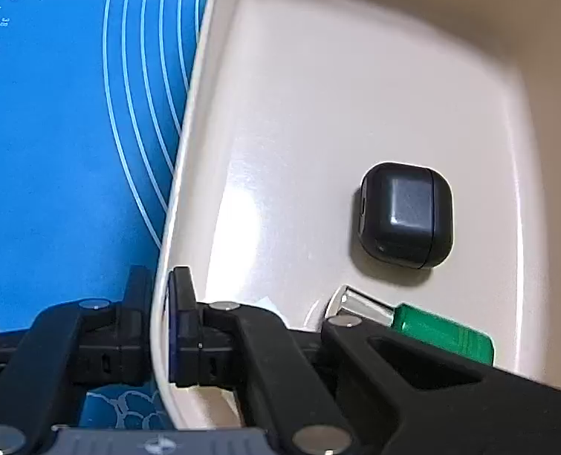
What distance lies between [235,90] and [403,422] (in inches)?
8.86

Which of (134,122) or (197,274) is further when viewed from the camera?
(134,122)

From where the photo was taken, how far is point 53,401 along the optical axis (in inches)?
2.62

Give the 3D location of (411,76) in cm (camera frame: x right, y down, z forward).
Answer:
(7.8, -8.5, 30.8)

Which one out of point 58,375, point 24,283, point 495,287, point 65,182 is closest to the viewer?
point 58,375

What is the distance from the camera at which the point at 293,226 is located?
9.88 inches

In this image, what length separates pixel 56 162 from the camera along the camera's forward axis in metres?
0.234

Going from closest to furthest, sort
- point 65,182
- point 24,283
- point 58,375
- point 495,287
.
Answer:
point 58,375, point 24,283, point 65,182, point 495,287

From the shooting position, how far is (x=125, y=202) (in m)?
0.237

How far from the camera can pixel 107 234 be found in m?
0.229

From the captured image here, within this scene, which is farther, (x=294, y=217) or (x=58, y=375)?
(x=294, y=217)

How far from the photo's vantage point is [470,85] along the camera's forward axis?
0.319 meters

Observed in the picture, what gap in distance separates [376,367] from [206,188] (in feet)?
0.565

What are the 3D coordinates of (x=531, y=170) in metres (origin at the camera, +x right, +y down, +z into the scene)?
(0.148, -0.028, 0.299)

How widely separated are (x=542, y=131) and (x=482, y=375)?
0.265 metres

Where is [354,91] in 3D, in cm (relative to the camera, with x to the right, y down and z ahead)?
(4.1, -7.2, 29.1)

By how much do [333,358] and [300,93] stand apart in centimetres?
21.1

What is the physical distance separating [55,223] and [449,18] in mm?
266

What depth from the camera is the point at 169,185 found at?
0.246 metres

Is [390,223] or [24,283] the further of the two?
[390,223]

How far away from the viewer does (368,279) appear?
252 mm

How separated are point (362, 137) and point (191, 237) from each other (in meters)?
0.107

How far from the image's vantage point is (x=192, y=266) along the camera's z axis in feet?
0.744
